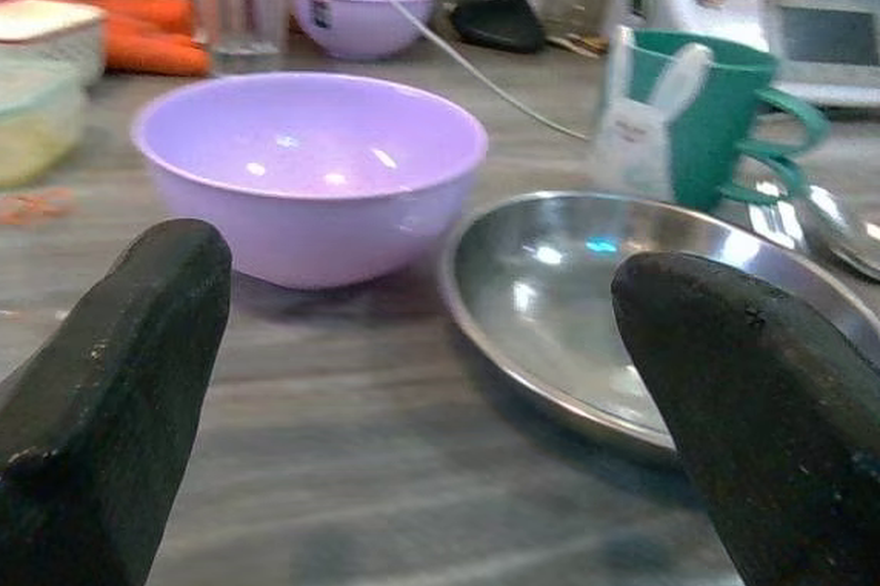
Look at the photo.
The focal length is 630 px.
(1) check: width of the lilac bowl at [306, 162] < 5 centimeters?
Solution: no
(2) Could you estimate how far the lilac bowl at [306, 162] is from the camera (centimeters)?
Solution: Somewhere near 31 centimeters.
